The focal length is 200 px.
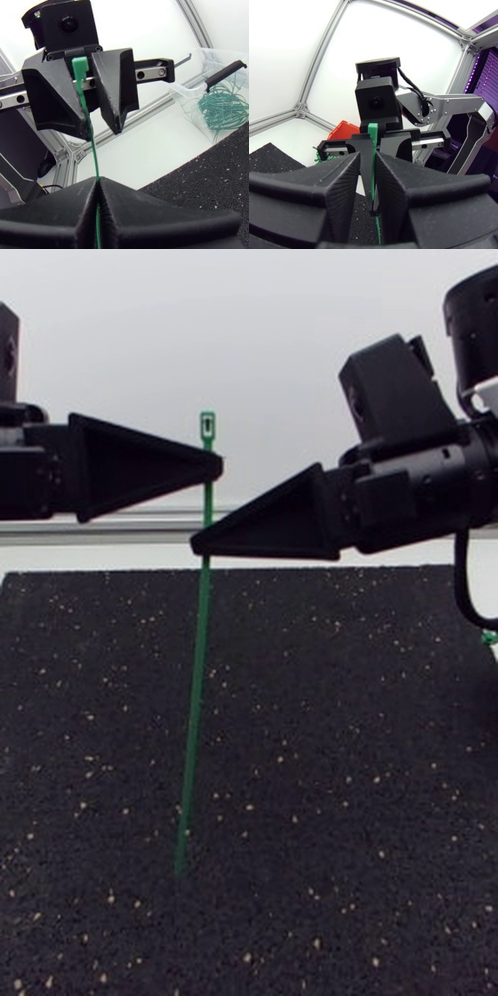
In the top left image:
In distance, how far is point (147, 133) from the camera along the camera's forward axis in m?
0.697

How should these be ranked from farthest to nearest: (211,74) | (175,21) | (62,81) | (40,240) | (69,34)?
(175,21) > (211,74) > (69,34) > (62,81) > (40,240)

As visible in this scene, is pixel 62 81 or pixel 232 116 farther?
pixel 232 116

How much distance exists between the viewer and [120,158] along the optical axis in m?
0.656

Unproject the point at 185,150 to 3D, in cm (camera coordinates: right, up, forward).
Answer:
(16.4, -6.9, 52.2)

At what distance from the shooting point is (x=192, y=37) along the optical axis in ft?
2.412

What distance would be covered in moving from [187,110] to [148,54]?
0.297 meters

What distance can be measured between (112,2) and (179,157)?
0.576 meters

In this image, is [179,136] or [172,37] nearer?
[179,136]

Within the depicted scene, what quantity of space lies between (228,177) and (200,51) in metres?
0.417

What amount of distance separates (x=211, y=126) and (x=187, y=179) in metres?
0.140

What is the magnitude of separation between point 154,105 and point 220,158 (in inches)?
16.02

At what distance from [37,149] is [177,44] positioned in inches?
67.87

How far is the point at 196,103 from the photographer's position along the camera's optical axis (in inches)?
17.01

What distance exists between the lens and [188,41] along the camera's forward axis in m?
0.739

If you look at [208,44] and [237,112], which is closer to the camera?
[237,112]

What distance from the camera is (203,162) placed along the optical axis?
0.438 meters

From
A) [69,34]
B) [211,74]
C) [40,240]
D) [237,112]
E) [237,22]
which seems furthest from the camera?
[211,74]

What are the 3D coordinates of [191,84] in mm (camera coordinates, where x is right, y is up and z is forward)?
(271, 157, 770)

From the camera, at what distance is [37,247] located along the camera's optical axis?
0.113 ft

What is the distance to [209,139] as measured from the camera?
0.492m

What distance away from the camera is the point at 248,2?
38.8 centimetres

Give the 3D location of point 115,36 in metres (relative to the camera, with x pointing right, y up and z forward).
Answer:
(-0.028, 0.326, 0.695)
